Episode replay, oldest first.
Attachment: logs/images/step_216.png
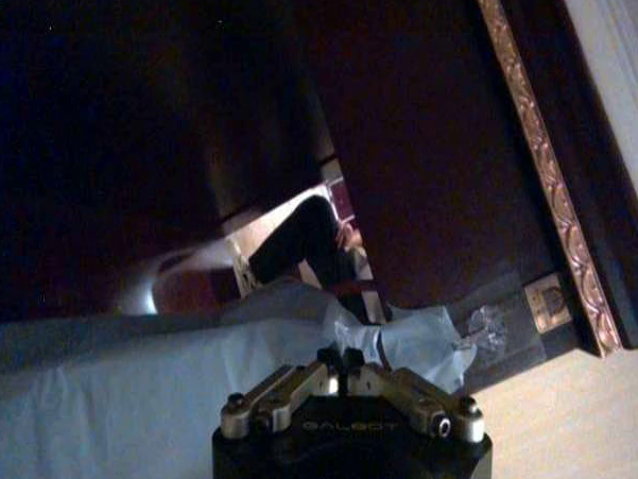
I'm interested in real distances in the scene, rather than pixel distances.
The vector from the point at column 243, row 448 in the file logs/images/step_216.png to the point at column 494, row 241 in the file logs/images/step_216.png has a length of 26.1 centimetres.
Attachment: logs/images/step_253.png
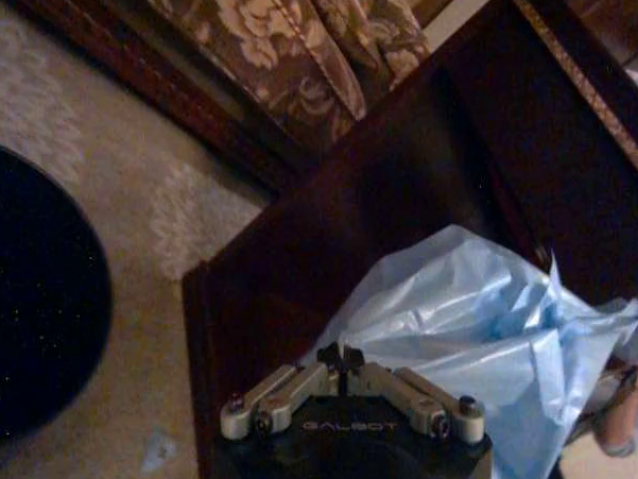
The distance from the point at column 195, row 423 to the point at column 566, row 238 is 67.2 centimetres.
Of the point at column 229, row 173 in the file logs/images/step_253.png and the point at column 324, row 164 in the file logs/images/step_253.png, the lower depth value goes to the point at column 324, row 164 in the file logs/images/step_253.png.
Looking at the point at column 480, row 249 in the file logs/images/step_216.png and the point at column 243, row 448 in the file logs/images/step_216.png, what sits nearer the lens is the point at column 243, row 448 in the file logs/images/step_216.png.
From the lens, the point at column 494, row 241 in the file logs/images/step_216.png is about 30.1 centimetres away.
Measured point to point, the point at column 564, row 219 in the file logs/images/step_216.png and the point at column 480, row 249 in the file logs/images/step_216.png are 6.4 centimetres apart.
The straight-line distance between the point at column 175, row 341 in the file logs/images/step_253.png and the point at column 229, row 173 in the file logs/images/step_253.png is 53.1 centimetres.
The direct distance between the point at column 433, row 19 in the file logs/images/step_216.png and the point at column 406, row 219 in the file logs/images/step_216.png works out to 16.5 centimetres.
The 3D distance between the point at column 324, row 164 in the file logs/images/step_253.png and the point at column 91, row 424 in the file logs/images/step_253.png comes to 51.1 centimetres.
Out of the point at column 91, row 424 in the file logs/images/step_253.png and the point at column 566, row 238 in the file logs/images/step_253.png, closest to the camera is the point at column 566, row 238 in the file logs/images/step_253.png.
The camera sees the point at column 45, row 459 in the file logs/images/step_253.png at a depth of 46.6 centimetres.
